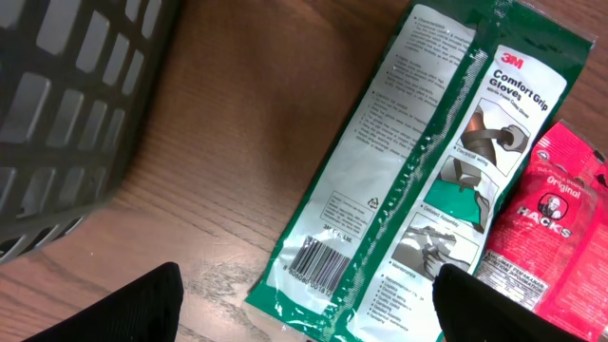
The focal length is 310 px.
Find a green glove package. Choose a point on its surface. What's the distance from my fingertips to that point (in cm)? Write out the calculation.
Where the fingertips would meet: at (300, 283), depth ≈ 9.5 cm
Green glove package: at (480, 66), depth ≈ 22.1 cm
Forward = object depth − fingertip depth = 22.1 − 9.5 = 12.6 cm
Right of the fingertips ≈ 12.9 cm
Down from the fingertips ≈ -11.2 cm
Distance = √(forward² + right² + down²) = √(12.6² + 12.9² + (-11.2)²) = 21.2 cm
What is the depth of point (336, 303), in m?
0.22
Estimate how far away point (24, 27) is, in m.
0.10
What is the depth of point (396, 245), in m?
0.22
